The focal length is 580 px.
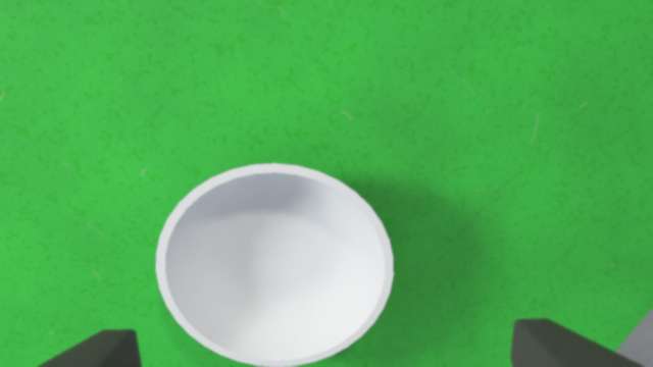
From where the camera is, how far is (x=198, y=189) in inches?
7.48

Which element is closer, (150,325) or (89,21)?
(89,21)

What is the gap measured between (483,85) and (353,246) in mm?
74

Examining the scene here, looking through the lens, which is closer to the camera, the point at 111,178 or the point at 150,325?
the point at 111,178

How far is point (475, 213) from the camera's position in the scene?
0.220m

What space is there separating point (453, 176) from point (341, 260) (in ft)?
0.172

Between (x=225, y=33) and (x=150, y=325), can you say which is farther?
(x=150, y=325)

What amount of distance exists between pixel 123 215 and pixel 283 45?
0.087 metres

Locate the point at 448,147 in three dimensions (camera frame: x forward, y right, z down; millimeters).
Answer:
(209, 44, -13)

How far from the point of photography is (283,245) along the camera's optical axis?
0.219 meters

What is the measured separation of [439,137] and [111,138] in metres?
0.116

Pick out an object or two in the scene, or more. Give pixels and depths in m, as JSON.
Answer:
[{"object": "bowl", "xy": [274, 265], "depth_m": 0.222}]

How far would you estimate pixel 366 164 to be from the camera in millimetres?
211

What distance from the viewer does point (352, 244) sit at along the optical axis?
21.6 centimetres

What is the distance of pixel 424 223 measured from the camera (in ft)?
0.725

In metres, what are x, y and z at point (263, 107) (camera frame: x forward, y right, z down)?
(0.201, -0.022, -0.026)

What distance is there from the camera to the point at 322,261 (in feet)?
0.728

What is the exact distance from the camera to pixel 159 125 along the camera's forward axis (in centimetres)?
20.3
